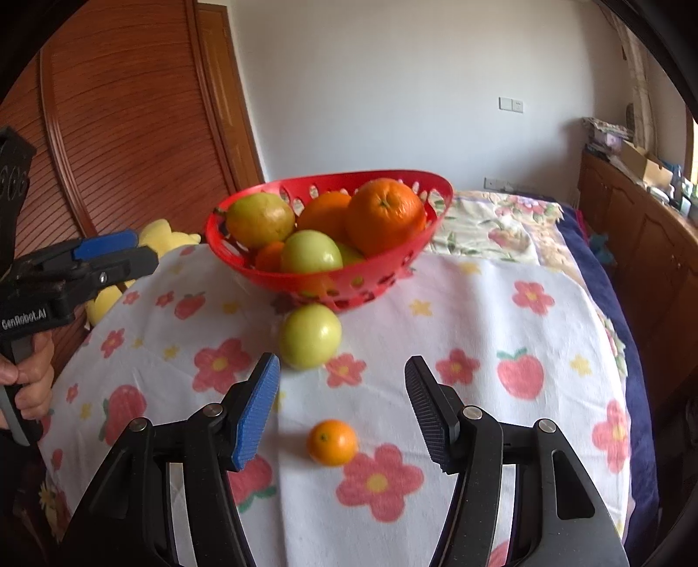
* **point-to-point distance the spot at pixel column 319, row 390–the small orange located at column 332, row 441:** 2.5 in
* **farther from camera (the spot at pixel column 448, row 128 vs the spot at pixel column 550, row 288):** The spot at pixel column 448, row 128
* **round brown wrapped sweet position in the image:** Not in view
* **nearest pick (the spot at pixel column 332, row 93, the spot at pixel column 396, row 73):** The spot at pixel column 396, row 73
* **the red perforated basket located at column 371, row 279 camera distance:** 7.9 in
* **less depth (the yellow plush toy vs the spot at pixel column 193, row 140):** The yellow plush toy
